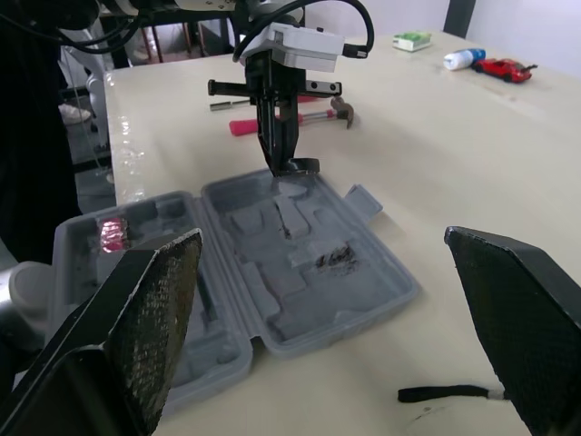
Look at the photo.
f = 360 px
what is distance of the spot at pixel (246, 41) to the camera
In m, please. About 0.285m
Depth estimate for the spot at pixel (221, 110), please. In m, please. About 0.539m
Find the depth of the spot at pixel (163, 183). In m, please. About 0.400m
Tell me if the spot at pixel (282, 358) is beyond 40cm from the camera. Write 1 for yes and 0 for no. 0
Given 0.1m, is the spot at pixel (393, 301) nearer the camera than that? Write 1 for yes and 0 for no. 0
